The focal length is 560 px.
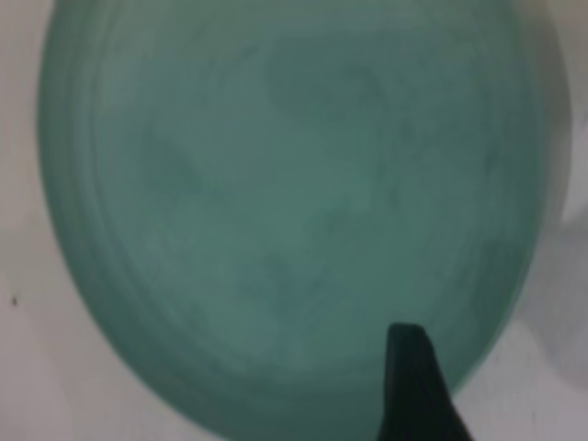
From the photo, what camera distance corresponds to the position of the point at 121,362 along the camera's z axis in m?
0.283

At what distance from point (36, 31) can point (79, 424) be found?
20.7 centimetres

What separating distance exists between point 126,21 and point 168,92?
0.036 metres

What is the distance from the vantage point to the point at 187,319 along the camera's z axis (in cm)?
24.7

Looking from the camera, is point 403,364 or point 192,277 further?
point 192,277

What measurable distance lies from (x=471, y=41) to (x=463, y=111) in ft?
0.066

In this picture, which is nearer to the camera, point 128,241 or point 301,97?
point 301,97

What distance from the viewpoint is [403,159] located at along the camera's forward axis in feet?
0.597

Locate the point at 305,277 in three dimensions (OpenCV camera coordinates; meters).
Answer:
(0.006, 0.020, 0.211)

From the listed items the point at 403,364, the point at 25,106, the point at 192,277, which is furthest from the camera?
the point at 25,106

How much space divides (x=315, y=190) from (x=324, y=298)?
4.0 centimetres

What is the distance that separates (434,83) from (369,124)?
2.4cm

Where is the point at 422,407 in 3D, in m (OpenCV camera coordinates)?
(0.021, 0.029, 0.090)

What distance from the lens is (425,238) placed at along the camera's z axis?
0.601ft

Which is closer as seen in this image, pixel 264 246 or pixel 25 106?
pixel 264 246

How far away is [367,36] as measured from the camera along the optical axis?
0.593 ft

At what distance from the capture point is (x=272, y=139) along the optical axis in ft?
0.679

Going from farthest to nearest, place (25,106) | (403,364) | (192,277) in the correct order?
(25,106) → (192,277) → (403,364)

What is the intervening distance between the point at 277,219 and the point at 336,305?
0.129 ft

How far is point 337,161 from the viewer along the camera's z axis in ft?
0.639

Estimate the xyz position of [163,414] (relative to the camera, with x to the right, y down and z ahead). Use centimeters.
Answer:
(-6.1, 9.2, 27.3)

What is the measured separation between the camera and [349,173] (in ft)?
0.634

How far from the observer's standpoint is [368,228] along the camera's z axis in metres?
0.193
